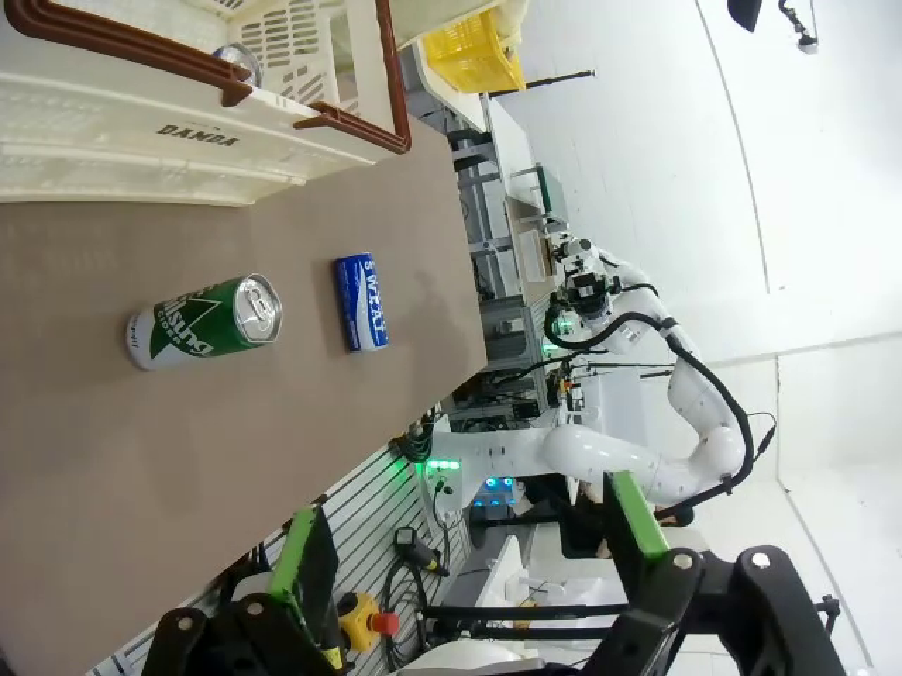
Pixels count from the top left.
What gripper opening do I need for the blue can at x=355, y=271?
A) 7.5cm
B) 5.0cm
B)
For this image, determine the depth of the blue can at x=355, y=271.
A) 66.4cm
B) 7.3cm
C) 31.9cm
D) 15.3cm
A)
What is the true length of the blue can at x=355, y=271, not its size in pixels?
A) 13.1cm
B) 8.6cm
A)
